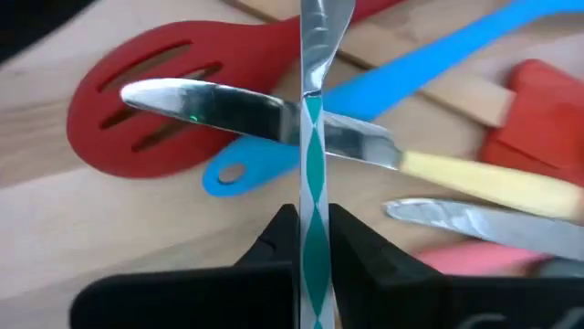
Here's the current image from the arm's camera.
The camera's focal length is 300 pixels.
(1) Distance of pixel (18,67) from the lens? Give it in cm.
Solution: 11.4
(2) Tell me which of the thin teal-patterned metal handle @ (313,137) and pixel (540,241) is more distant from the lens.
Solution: pixel (540,241)
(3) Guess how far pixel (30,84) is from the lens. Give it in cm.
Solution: 11.6
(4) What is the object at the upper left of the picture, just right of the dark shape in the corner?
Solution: A red slotted spoon or turner
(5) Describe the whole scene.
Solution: Several kitchen utensils are spread over a light wooden surface, including red and blue ones and knives with metal blades. In front of them, black gripper fingers at the bottom hold an upright metal utensil with a teal diamond pattern on its handle.
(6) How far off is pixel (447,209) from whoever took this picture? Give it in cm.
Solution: 15.1
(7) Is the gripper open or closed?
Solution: The gripper is closed around the patterned handle of a utensil.
